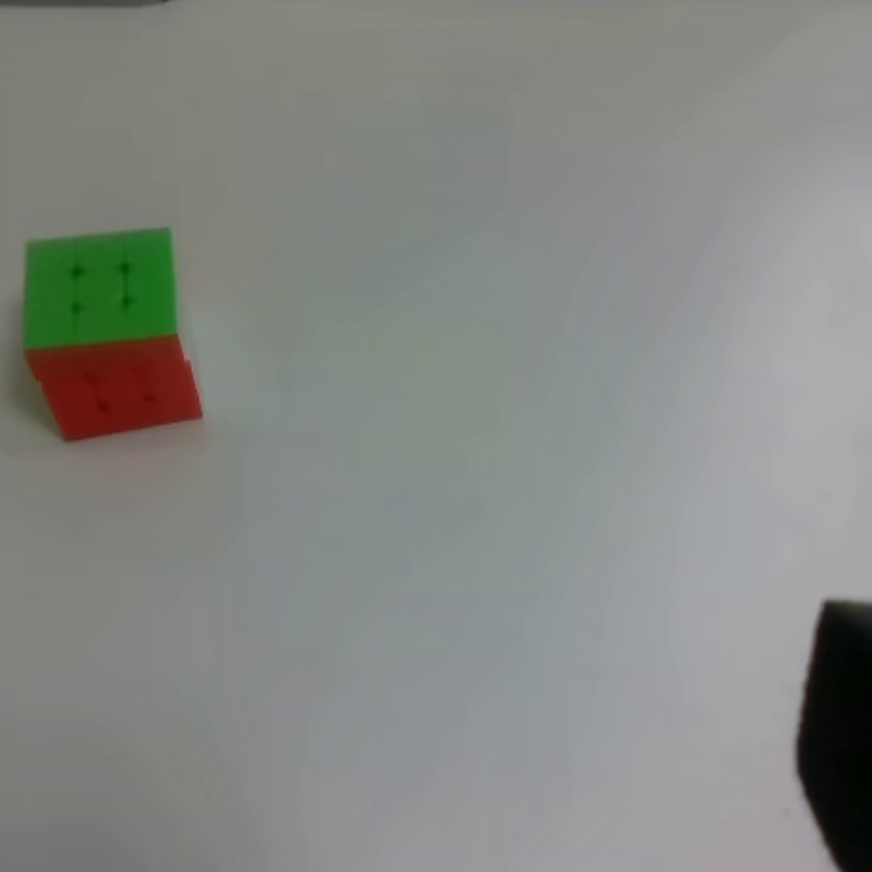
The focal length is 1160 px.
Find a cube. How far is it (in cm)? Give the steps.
Location: (109, 363)
Edges: (88, 236), (121, 430)
Size in the image = sqrt((121 - 88)^2 + (430 - 236)^2) = 197 px
True size ≈ 7.4 cm
Depth = focal length * true size / size in the image = 1160 * 7.4 / 197 = 43.6 cm
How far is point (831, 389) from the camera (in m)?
0.466
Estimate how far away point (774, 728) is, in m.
0.385
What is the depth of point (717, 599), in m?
0.412
